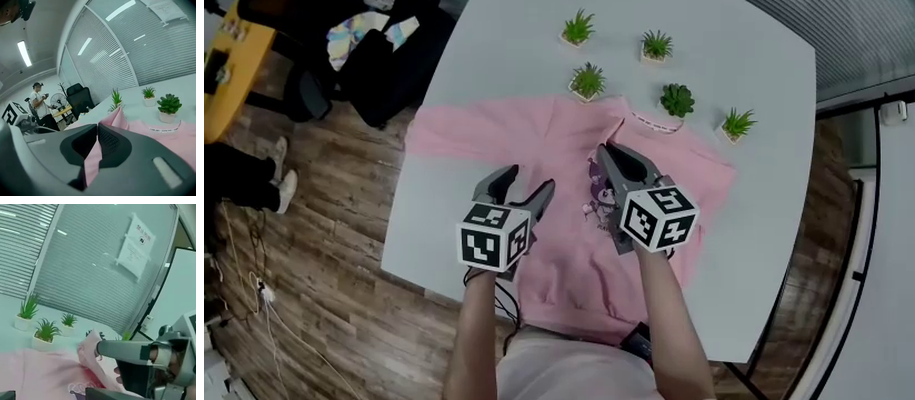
[request] Please tell me whether point x=3, y=348 or point x=21, y=267 is farther from the camera.
[reply] point x=21, y=267
[request] Which one is closer to the lens, point x=118, y=351 or point x=124, y=253, in this image?
[reply] point x=118, y=351
[request] Looking at this photo, what's the depth of point x=155, y=348 in mm?
[reply] about 165 millimeters
[request] Find the real distance, not the image one, between point x=137, y=290 and point x=118, y=351. Answer in mm.
[reply] about 1140 millimeters
